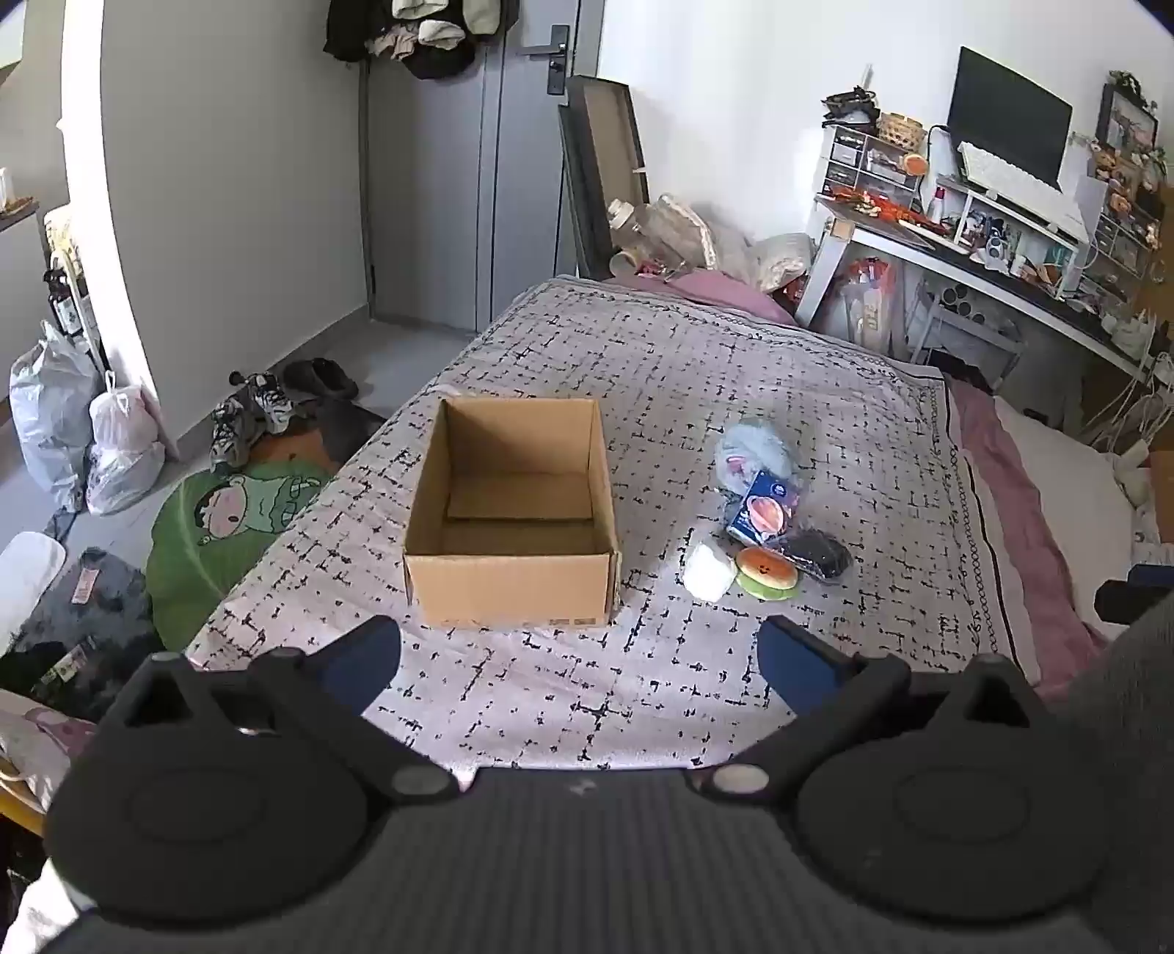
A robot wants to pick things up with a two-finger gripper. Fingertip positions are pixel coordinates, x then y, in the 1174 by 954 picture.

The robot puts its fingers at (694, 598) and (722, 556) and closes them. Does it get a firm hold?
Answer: Yes

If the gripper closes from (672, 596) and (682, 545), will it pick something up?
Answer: No

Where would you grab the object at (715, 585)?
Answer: [[678, 566], [737, 591]]

